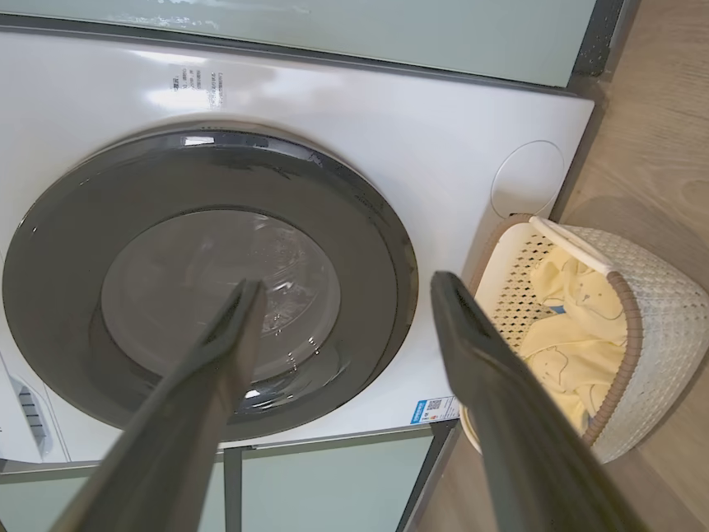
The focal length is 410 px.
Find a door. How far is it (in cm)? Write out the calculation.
Position in the image: (72, 268)
Edges: (7, 255), (415, 308)
Span in the image = √((415 − 7)² + (308 − 255)²) = 411 px
Real span ≈ 45.7 cm
Depth = focal length × real span / span in the image = 410 × 45.7 / 411 = 45.6 cm
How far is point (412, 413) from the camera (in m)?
0.726
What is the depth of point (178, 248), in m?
0.473
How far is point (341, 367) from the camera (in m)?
0.582
